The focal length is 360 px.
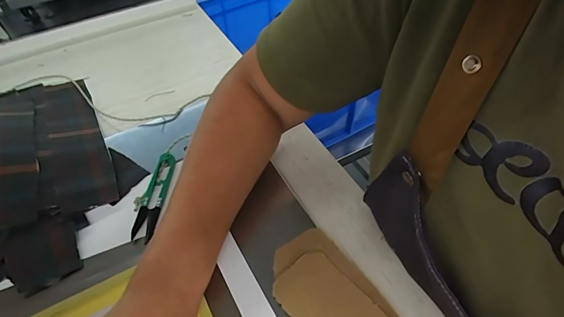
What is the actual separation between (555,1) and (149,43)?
0.586 meters

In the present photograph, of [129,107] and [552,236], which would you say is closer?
[552,236]

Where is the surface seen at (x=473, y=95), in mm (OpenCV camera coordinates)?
(113, -37, 215)

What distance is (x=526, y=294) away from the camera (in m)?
0.206

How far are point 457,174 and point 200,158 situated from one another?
0.209 meters

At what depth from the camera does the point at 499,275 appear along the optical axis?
0.219 m

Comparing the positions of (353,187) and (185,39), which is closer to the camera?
(353,187)

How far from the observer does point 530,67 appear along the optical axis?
191mm

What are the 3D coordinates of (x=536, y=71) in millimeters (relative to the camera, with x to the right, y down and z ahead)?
(132, -45, 188)

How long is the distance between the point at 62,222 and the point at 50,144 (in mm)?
120

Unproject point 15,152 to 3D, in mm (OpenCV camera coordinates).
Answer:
(-294, -7, 400)

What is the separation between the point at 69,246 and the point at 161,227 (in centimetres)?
11.7

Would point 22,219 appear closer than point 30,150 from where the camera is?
Yes

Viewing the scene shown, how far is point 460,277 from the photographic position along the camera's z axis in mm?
238

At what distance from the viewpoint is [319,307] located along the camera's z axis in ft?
0.971

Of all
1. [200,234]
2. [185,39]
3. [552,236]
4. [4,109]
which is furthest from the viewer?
[185,39]

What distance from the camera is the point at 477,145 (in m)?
0.220

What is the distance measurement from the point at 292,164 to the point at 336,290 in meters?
0.160

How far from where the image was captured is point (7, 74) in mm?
605

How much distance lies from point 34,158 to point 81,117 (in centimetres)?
10.0

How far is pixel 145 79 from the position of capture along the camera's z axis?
562mm

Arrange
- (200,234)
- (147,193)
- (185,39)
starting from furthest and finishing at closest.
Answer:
(185,39)
(147,193)
(200,234)

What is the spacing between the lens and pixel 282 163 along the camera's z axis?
0.420 metres
